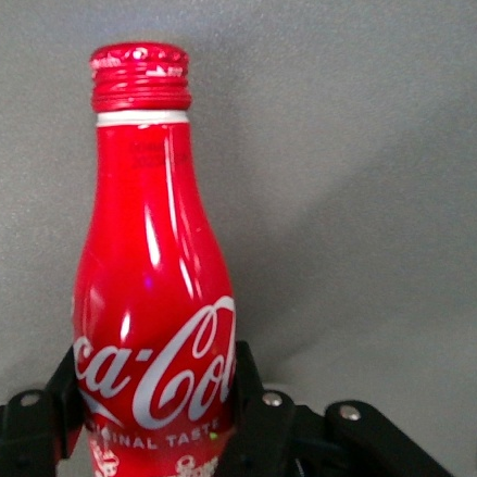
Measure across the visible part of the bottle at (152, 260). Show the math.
Actual span ≈ 4.0 cm
Endpoints: (80, 260), (223, 260)
Span in the image = 223 − 80 = 143 px
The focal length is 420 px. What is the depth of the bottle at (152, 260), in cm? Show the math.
Depth = focal length × actual span / span in the image = 420 × 4.0 / 143 = 11.7 cm
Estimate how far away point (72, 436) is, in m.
0.121
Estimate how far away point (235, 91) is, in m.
0.144
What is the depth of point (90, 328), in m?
0.113
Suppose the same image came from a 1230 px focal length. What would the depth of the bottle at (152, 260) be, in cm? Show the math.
Depth = focal length × actual span / span in the image = 1230 × 4.0 / 143 = 34.4 cm
